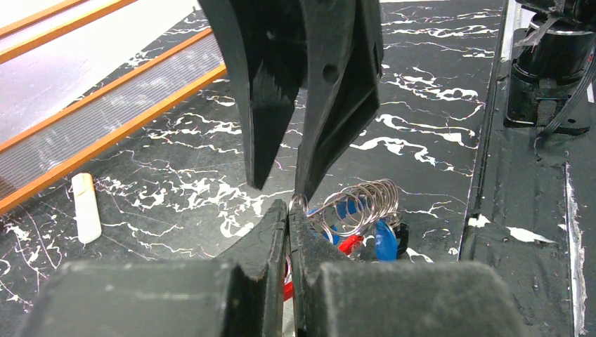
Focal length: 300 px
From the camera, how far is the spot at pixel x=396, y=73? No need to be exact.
42 centimetres.
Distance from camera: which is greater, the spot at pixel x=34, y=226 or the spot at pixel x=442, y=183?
The spot at pixel x=34, y=226.
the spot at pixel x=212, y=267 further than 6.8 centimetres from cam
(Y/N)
N.
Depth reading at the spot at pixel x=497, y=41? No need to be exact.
42 centimetres.
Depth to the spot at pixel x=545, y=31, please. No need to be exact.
30 centimetres.
